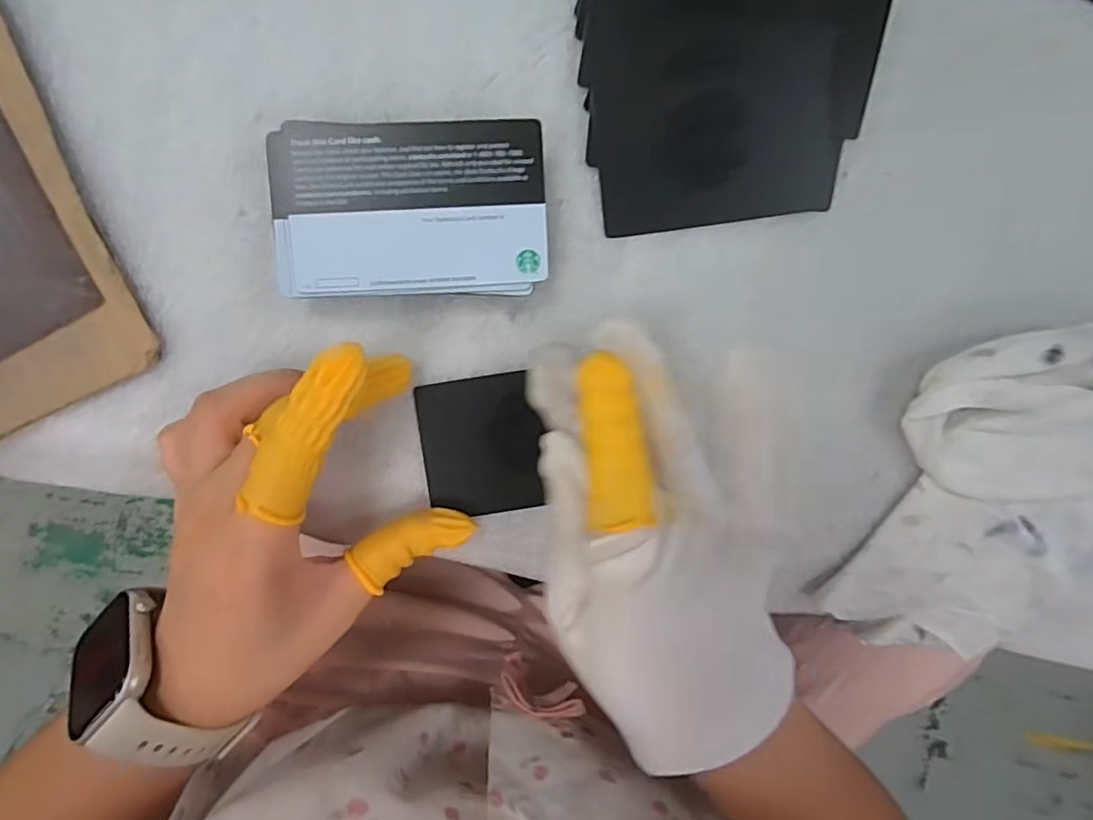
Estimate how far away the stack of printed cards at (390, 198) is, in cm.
21.1
